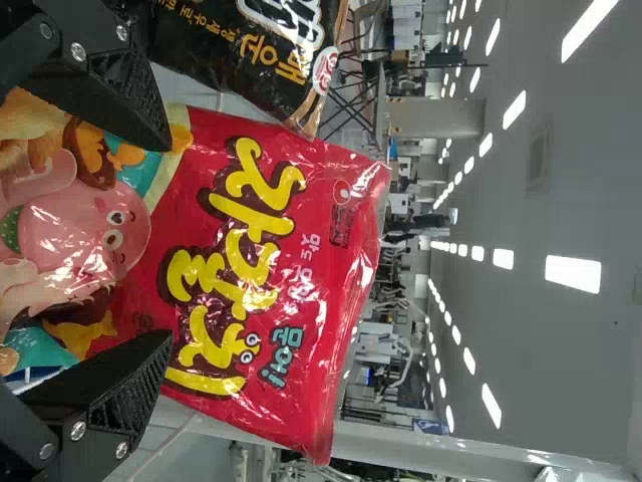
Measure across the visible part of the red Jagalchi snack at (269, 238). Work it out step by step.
Real size ~ 15.0 cm
Opposite edges: (206, 413), (305, 141)
Size in pixels = sqrt((305 - 206)**2 + (413 - 141)**2) = 289 px
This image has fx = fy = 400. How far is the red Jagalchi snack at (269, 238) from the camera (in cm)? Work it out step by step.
Distance = focal length * real size / size in pixels = 400 * 15.0 / 289 = 20.8 cm
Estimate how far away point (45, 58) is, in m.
0.099
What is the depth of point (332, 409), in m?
0.227
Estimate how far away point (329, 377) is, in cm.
21.6
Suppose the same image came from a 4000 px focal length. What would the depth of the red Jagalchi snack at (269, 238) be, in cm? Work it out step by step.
Distance = focal length * real size / size in pixels = 4000 * 15.0 / 289 = 207.6 cm
